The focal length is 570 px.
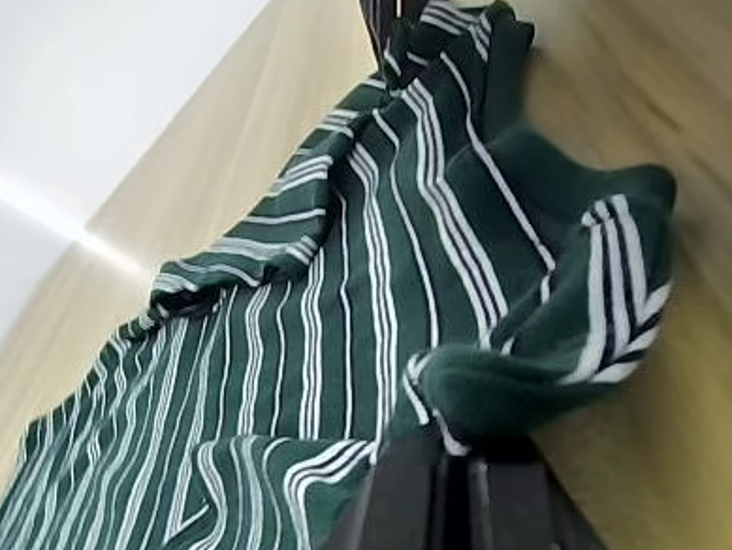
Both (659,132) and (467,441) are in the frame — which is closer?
(467,441)

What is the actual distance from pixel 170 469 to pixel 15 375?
1.452ft

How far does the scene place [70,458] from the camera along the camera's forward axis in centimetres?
36.5

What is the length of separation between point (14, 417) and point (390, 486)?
1.750 feet

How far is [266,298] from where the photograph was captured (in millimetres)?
262

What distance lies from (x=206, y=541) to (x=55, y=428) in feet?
0.912

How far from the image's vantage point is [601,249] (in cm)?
11.1

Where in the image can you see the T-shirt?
(539, 377)

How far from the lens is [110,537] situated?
254 millimetres

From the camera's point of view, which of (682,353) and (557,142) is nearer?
(682,353)

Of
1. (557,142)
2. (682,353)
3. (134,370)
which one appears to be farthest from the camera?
(134,370)

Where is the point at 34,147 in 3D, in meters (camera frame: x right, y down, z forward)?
(-0.434, -0.161, 0.863)

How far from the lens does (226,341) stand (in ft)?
0.876

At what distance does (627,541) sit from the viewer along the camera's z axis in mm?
100

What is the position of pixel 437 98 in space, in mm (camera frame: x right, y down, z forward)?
(30, -71, 246)

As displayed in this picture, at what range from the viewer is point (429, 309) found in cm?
16.3

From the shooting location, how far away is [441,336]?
153 millimetres

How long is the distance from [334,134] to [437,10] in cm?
7.2
